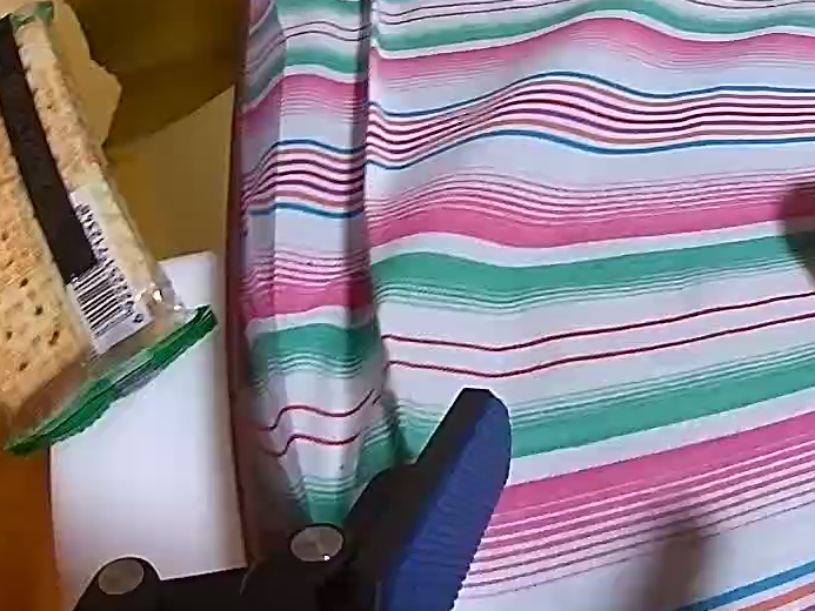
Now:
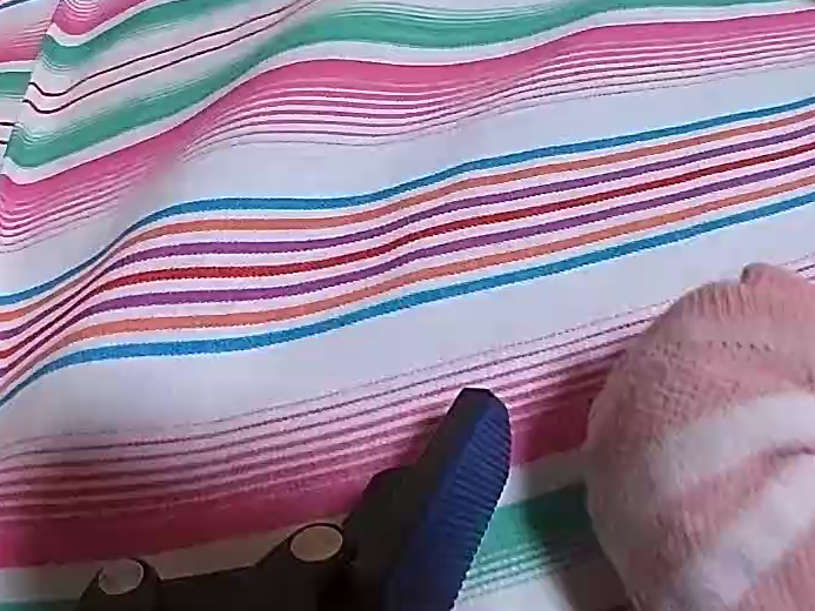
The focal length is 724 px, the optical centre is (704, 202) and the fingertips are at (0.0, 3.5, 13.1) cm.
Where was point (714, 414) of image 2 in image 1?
out of view
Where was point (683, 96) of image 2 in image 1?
out of view
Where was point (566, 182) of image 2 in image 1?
[777, 104]
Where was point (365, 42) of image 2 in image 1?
[641, 18]
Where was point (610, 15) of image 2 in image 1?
[783, 28]
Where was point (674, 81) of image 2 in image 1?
out of view
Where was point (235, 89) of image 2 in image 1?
[564, 27]
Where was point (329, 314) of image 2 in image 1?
[656, 144]
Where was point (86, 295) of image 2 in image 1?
[479, 115]
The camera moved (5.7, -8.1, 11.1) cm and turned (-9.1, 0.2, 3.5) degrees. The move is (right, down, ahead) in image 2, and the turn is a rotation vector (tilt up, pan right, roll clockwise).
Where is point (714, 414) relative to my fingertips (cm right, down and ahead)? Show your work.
In image 1: out of view, so can't triangulate
Depth by eye ~ 9.2 cm
Right of the camera = (x - centre x) * depth / focal length = (714 - 704) * 9.2 / 724 = 0.1 cm
Down from the camera = (y - centre y) * depth / focal length = (414 - 202) * 9.2 / 724 = 2.7 cm
Offset = (right, down, depth) - fingertips = (0.1, 2.7, 9.2) - (0.0, 3.5, 13.1) = (0.1, -0.8, -3.9) cm
Between the fingers? maybe
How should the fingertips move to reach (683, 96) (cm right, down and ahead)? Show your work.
In image 1: out of view, so can't triangulate
Depth by eye ~ 19.2 cm
Right of the camera = (x - centre x) * depth / focal length = (683 - 704) * 19.2 / 724 = -0.6 cm
Down from the camera = (y - centre y) * depth / focal length = (96 - 202) * 19.2 / 724 = -2.8 cm
Offset = (right, down, depth) - fingertips = (-0.6, -2.8, 19.2) - (0.0, 3.5, 13.1) = (-0.6, -6.3, 6.1) cm
Between the fingers? no
